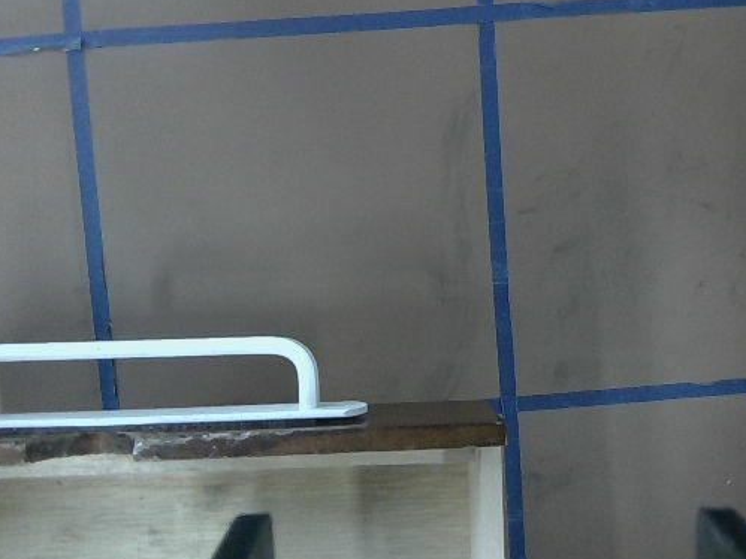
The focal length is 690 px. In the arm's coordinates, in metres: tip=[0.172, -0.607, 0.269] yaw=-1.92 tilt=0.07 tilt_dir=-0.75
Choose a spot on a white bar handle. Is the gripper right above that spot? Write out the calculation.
White bar handle: at (142, 351)
Spot straight below the gripper: (452, 418)
Gap right in the image ≈ -0.179 m
Gap up in the image ≈ 0.006 m
Image right, in the arm's axes = (cos(yaw), sin(yaw)) = (cos(-1.92), sin(-1.92)) = (-0.342, -0.940)
Image up, in the arm's axes = (-sin(yaw), cos(yaw)) = (0.940, -0.342)
Move = gap right × image right + gap up × image up = -0.179 × (-0.342, -0.940) + 0.006 × (0.940, -0.342) = (0.067, 0.166) m
Goal = tip + move = (0.172, -0.607) + (0.067, 0.166) = (0.239, -0.441) m
Length of the move = √(0.067² + 0.166²) = 0.179 m
Lined up (within 0.02 m)? 0.179 ≥ 0.02, so no
